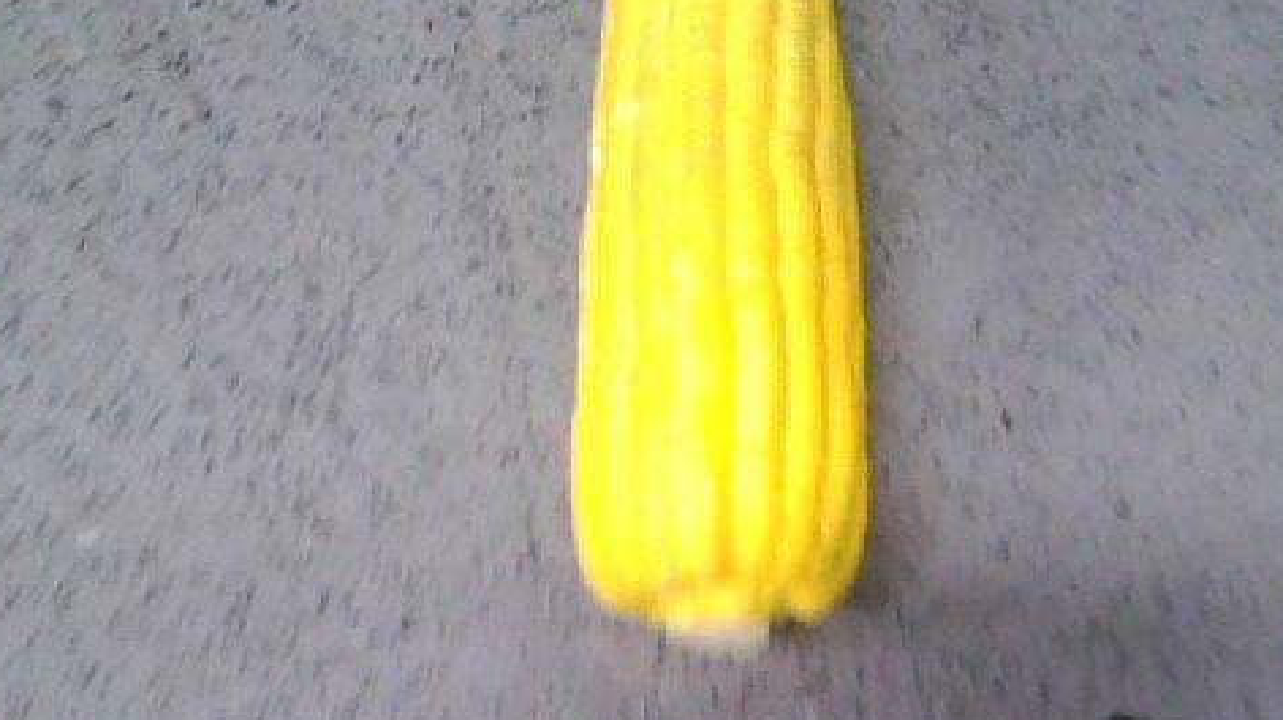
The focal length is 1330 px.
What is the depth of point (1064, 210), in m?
0.284
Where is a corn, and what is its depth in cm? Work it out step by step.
Location: (718, 436)
Edge pixels: (583, 264), (860, 264)
Apparent size = 860 - 583 = 277 px
Real size ~ 4.9 cm
Distance from the camera = focal length * real size / apparent size = 1330 * 4.9 / 277 = 23.5 cm
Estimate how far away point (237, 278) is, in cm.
27.0
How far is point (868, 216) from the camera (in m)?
0.282
